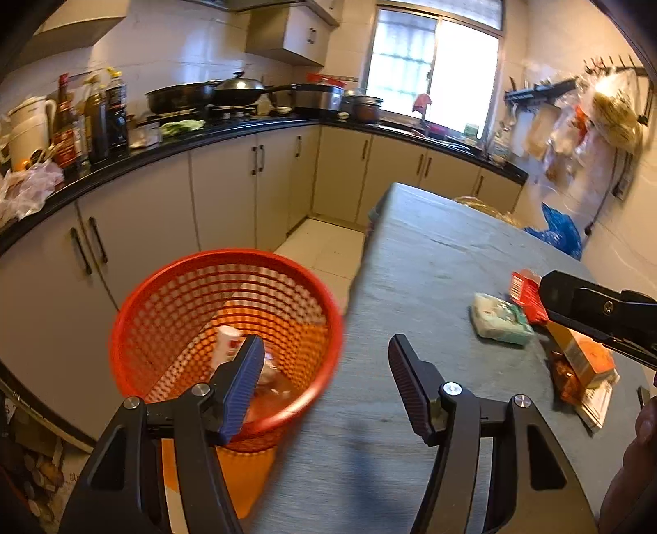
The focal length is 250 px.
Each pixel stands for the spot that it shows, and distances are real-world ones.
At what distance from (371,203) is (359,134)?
0.50 metres

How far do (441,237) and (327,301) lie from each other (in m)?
0.27

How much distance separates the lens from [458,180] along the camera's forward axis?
140.0 centimetres

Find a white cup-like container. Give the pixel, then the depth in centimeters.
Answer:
(225, 345), 29.0 centimeters

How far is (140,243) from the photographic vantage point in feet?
1.85

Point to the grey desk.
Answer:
(431, 255)

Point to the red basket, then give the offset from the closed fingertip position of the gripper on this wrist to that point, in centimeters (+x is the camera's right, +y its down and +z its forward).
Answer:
(320, 288), offset (-0.5, -2.0, 10.6)

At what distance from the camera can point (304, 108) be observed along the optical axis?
145.1 centimetres

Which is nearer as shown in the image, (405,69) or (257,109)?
(257,109)

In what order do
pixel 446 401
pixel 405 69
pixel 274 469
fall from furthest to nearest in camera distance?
pixel 405 69 → pixel 274 469 → pixel 446 401

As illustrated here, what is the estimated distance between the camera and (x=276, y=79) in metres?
1.58

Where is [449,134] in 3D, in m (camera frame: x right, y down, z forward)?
(1.022, -1.150, 1.686)

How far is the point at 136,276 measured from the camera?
57.7cm

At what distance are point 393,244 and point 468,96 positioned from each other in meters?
2.16

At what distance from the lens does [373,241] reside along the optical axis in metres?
0.34

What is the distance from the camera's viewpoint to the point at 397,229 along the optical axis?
0.38 metres

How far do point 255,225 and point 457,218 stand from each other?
0.96 meters

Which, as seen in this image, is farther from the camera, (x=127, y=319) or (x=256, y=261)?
(x=256, y=261)

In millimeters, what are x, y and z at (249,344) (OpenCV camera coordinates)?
(-37, 35, 115)

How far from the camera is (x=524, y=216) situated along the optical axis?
117.5cm
